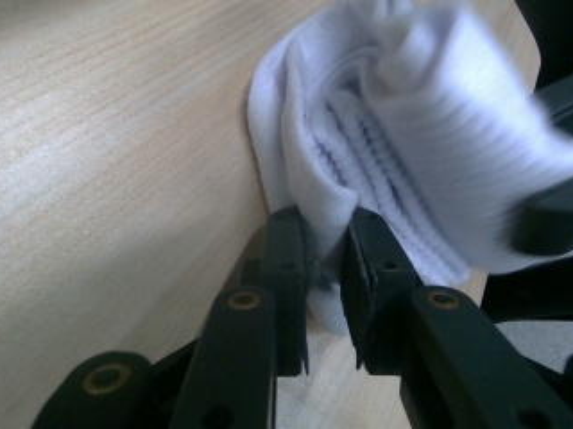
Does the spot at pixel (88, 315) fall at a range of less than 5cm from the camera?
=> No
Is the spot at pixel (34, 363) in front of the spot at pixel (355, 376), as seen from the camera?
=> Yes
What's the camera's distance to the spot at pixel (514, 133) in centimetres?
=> 8.3cm
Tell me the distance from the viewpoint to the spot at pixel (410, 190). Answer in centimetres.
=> 9.8cm
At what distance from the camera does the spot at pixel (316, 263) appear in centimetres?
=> 9.6cm
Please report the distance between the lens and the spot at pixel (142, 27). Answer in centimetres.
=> 10.1cm
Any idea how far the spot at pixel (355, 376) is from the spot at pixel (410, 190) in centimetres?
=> 5.9cm
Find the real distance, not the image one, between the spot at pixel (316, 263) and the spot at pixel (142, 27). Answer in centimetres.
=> 7.6cm
